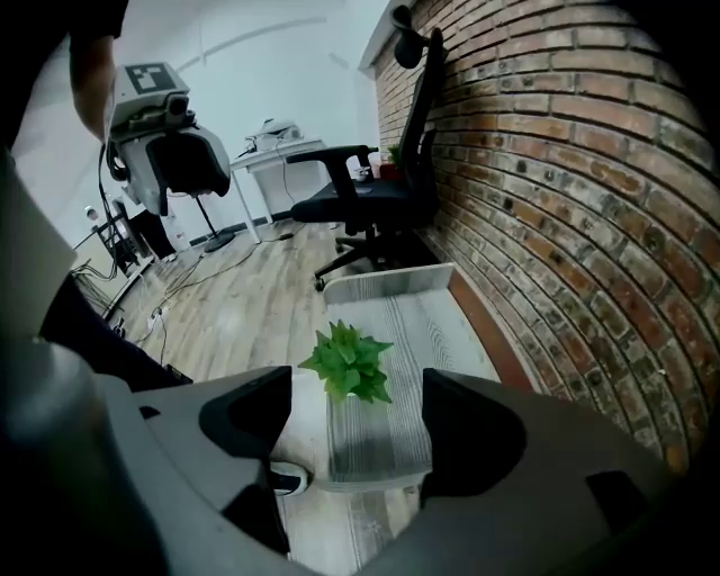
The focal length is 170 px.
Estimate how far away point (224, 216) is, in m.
1.753
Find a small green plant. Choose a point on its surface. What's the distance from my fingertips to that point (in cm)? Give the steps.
Where the fingertips would meet: pixel (347, 366), depth ≈ 10.7 cm
Small green plant: pixel (351, 361), depth ≈ 19.9 cm
Ahead = object depth - fingertip depth = 19.9 - 10.7 = 9.2 cm
Right of the fingertips ≈ 0.0 cm
Down from the fingertips ≈ 3.9 cm
Distance = sqrt(ahead^2 + right^2 + down^2) = sqrt(9.2^2 + 0.0^2 + 3.9^2) = 10.0 cm
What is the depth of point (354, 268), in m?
1.031
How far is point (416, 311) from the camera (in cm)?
33.8
